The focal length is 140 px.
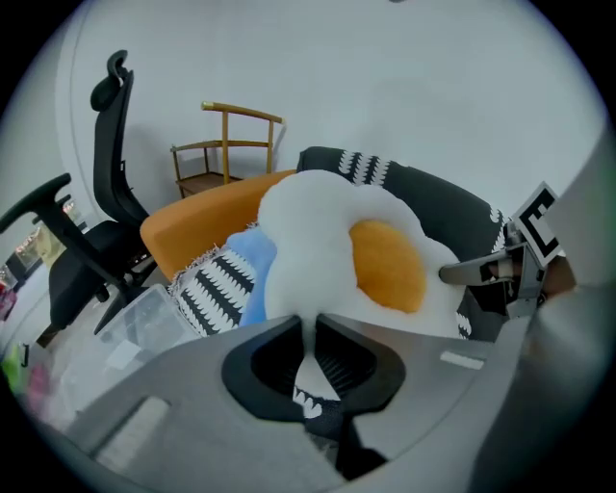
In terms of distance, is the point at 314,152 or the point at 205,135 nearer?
the point at 314,152

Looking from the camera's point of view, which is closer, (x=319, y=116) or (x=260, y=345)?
(x=260, y=345)

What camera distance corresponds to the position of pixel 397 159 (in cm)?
44.3

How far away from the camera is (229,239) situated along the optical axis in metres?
0.305

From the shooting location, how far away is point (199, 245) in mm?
327

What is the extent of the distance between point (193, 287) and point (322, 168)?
58.1cm

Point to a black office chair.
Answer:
(111,194)

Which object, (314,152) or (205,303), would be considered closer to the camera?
(205,303)

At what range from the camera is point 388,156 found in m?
0.454

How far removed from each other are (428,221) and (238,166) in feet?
3.547

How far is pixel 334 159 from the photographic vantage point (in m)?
0.509

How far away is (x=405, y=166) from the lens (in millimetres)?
426

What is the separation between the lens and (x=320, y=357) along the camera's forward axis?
0.098 metres

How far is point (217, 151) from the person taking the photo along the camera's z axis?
821 millimetres

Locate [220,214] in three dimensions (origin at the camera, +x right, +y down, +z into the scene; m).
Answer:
(-0.239, -0.085, 0.355)

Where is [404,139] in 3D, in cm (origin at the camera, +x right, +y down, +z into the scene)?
(34.0, -38.0, 39.5)

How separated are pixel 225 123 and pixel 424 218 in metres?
0.740

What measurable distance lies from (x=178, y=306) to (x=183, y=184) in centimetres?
78.4

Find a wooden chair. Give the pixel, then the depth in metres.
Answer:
(226, 145), 0.398 metres
